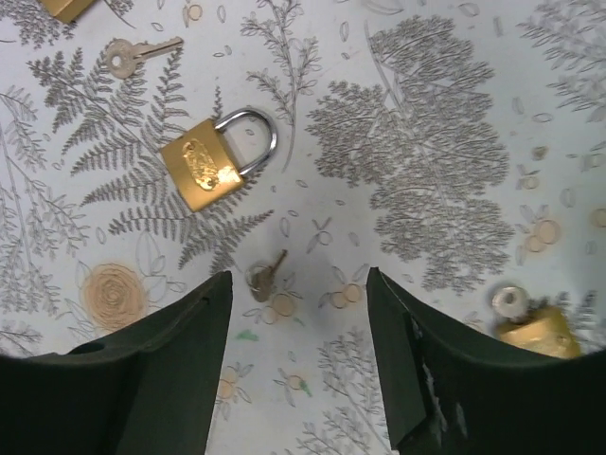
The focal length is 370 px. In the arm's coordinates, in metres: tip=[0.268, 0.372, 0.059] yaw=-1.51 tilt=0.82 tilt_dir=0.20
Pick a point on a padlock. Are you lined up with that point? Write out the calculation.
Padlock: at (201, 166)
Going straight down, the gripper lands at: (313, 263)
Error right in the image: about -0.054 m
Error up in the image: about 0.049 m
Image right, in the arm's axes = (cos(yaw), sin(yaw)) = (cos(-1.51), sin(-1.51)) = (0.061, -0.998)
Image up, in the arm's axes = (-sin(yaw), cos(yaw)) = (0.998, 0.061)
Move = error right * image right + error up * image up = -0.054 * (0.061, -0.998) + 0.049 * (0.998, 0.061) = (0.046, 0.057) m
Target = tip + move = (0.268, 0.372) + (0.046, 0.057) = (0.314, 0.429) m
Distance to move = sqrt(0.046^2 + 0.057^2) = 0.073 m
Lined up (within 0.02 m)? 0.073 >= 0.02, so no
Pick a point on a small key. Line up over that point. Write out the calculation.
Small key: at (123, 56)
Going straight down, the gripper lands at: (313, 263)
Error right in the image: about -0.101 m
Error up in the image: about 0.108 m
Image right, in the arm's axes = (cos(yaw), sin(yaw)) = (cos(-1.51), sin(-1.51)) = (0.061, -0.998)
Image up, in the arm's axes = (-sin(yaw), cos(yaw)) = (0.998, 0.061)
Move = error right * image right + error up * image up = -0.101 * (0.061, -0.998) + 0.108 * (0.998, 0.061) = (0.102, 0.107) m
Target = tip + move = (0.268, 0.372) + (0.102, 0.107) = (0.370, 0.479) m
Distance to move = sqrt(0.102^2 + 0.107^2) = 0.148 m
Lined up before the move (within 0.02 m)? 0.148 >= 0.02, so no
